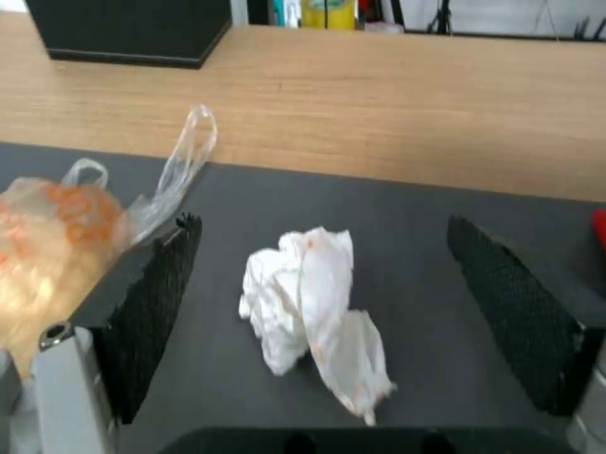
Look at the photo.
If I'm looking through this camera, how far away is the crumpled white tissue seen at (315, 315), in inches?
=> approximately 4.7 inches
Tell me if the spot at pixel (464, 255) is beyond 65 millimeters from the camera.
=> yes
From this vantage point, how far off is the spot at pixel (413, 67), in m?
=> approximately 0.314 meters
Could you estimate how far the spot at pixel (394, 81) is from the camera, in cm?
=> approximately 29.9 centimeters
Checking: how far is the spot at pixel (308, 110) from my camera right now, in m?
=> approximately 0.272 meters
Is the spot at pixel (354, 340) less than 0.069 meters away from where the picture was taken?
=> no
